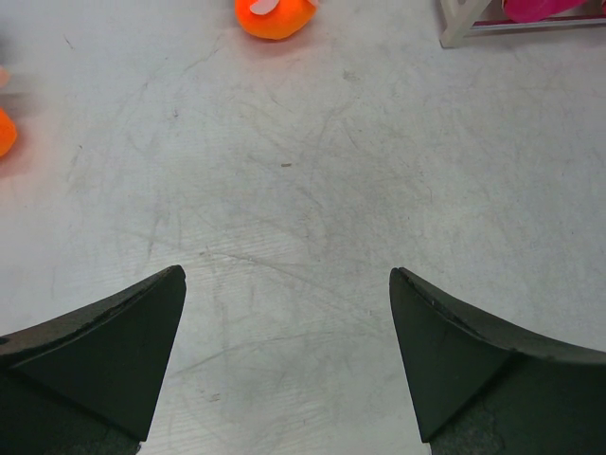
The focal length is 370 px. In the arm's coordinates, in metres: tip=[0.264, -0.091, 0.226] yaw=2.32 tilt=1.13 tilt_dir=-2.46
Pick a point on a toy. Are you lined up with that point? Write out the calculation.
Toy: at (270, 19)
Spot straight below the gripper: (265, 301)
Gap right in the picture ≈ -0.008 m
Gap up in the picture ≈ 0.264 m
Picture right, in the arm's axes = (cos(yaw), sin(yaw)) = (cos(2.32), sin(2.32)) = (-0.681, 0.732)
Picture up, in the arm's axes = (-sin(yaw), cos(yaw)) = (-0.732, -0.681)
Move = gap right * picture right + gap up * picture up = -0.008 * (-0.681, 0.732) + 0.264 * (-0.732, -0.681) = (-0.188, -0.186) m
Target = tip + move = (0.264, -0.091) + (-0.188, -0.186) = (0.076, -0.277) m
Distance to move = sqrt((-0.188)^2 + (-0.186)^2) = 0.264 m
Lined up (within 0.02 m)? 0.264 >= 0.02, so no
